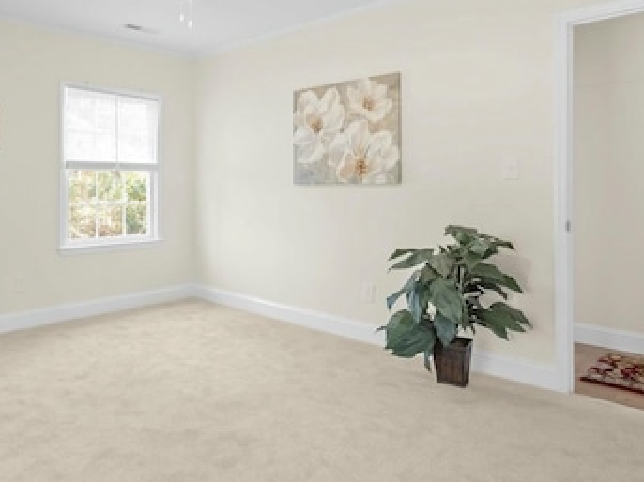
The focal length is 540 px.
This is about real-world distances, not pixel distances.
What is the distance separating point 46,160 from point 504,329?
3.61m

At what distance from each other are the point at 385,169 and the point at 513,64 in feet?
3.46

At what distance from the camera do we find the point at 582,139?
4.45 meters

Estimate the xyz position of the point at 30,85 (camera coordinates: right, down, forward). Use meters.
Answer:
(-2.39, -1.28, 4.01)

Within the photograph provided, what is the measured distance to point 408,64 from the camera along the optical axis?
3861 mm

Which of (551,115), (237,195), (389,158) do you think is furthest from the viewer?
(237,195)

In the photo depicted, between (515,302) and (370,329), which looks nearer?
(515,302)

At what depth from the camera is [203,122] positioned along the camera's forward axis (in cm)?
527

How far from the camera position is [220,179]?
5.17 meters

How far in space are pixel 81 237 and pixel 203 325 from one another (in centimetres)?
137

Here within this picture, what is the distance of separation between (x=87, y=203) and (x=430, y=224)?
2929 mm

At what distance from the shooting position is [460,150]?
367 centimetres

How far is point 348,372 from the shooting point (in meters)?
3.52

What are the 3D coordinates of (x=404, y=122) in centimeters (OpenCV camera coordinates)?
(55, -85, 390)

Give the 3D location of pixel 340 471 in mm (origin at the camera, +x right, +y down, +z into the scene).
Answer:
(54, 932, 2321)

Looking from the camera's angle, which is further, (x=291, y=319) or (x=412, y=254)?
(x=291, y=319)

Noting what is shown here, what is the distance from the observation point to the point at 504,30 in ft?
11.3

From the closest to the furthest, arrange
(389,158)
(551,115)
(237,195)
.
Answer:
(551,115)
(389,158)
(237,195)

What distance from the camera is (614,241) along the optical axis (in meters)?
4.41

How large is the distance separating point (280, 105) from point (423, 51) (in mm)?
1343

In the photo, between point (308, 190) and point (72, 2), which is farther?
point (308, 190)

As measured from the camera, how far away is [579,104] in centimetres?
441

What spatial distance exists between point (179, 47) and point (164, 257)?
2.07m
